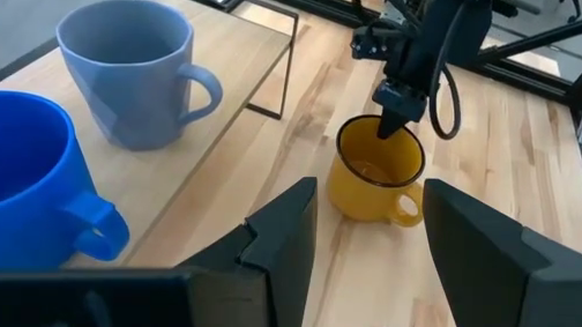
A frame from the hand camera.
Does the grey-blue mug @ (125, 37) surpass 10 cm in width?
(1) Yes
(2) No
2
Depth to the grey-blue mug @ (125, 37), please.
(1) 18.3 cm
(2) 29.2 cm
2
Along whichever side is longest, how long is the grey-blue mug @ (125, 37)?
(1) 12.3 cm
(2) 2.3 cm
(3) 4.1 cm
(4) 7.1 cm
1
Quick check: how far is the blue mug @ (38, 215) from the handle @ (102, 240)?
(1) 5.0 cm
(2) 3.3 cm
2
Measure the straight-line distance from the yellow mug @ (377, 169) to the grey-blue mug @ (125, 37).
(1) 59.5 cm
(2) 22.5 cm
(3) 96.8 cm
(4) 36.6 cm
4
